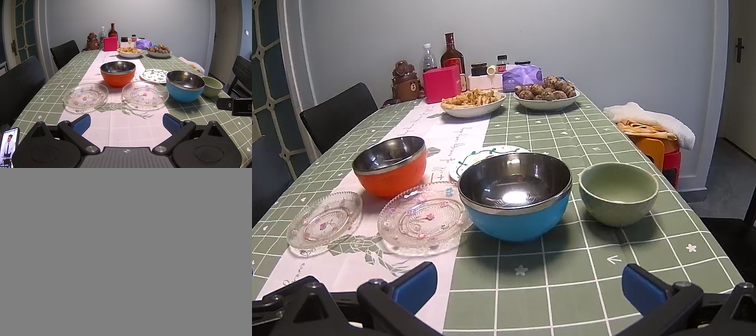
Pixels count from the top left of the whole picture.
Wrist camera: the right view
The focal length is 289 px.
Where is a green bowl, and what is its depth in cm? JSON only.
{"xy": [617, 193], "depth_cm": 36.9}
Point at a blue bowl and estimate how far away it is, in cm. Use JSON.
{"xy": [515, 196], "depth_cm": 35.1}
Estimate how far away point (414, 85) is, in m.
1.028
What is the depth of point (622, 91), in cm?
121.5
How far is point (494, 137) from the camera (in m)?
0.612
